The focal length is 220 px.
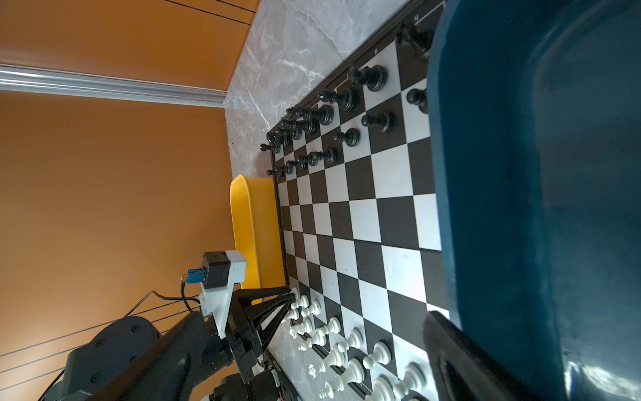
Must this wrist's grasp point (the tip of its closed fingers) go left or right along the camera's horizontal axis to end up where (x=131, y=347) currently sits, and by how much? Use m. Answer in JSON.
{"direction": "left", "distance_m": 0.165}

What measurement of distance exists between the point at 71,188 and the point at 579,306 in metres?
0.945

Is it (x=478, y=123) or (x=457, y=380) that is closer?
(x=457, y=380)

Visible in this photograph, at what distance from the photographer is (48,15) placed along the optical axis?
44.7 cm

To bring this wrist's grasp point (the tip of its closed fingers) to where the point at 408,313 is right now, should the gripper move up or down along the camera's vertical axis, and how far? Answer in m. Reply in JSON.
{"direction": "down", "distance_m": 0.037}

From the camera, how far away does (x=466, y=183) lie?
0.101 meters

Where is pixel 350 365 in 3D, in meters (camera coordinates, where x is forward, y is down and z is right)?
(0.233, 0.166, 0.039)

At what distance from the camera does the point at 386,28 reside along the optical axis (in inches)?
6.58

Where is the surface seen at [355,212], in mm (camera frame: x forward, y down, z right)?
(217, 17, 40)

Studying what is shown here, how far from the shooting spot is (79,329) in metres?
0.603

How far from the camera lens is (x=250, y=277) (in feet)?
1.631

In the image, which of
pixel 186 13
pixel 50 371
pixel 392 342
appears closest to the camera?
pixel 392 342

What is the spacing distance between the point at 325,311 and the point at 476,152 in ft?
0.797

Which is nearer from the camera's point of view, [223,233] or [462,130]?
[462,130]

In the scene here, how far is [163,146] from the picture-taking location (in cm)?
72.6

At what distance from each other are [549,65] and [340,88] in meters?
0.147

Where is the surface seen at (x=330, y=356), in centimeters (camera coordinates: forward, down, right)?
(25.7, 17.3, 2.0)

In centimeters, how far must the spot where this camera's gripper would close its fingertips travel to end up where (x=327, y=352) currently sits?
24.1

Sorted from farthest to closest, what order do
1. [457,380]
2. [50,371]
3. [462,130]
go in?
[50,371] → [462,130] → [457,380]

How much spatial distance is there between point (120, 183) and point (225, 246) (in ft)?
1.155

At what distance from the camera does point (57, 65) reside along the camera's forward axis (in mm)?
580

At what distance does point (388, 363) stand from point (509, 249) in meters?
0.145

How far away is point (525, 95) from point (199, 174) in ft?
2.685

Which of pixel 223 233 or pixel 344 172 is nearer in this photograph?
pixel 344 172

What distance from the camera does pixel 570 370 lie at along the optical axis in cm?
11.3

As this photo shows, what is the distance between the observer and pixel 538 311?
0.118 meters

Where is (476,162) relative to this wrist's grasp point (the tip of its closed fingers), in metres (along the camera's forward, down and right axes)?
(0.010, -0.064, 0.077)
